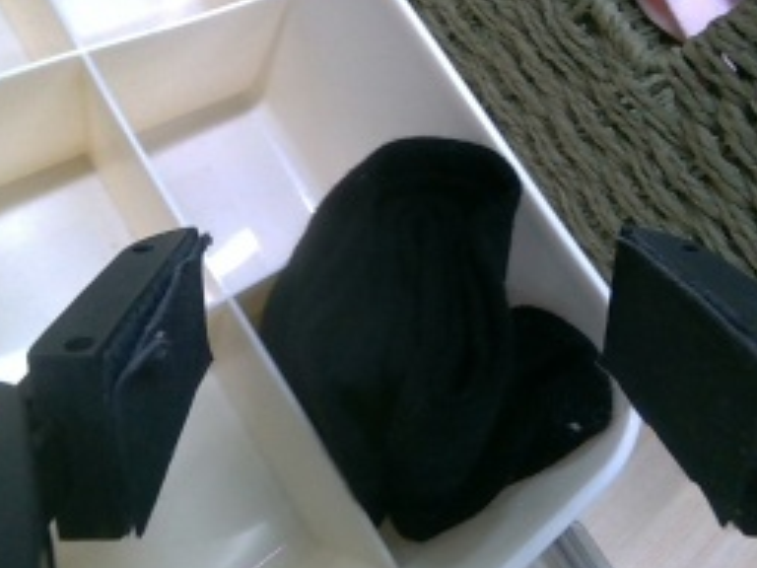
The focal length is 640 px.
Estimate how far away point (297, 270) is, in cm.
13.2
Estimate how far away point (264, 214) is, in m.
0.193
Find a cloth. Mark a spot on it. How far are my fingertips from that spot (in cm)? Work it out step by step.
Where the fingertips would meet: at (401, 270), depth ≈ 11.4 cm
Cloth: at (447, 383), depth ≈ 11.2 cm
Forward = object depth - fingertip depth = 11.2 - 11.4 = -0.2 cm
Right of the fingertips ≈ 0.8 cm
Down from the fingertips ≈ 1.9 cm
Total distance = sqrt(forward^2 + right^2 + down^2) = sqrt((-0.2)^2 + 0.8^2 + 1.9^2) = 2.1 cm
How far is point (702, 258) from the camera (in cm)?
8.7
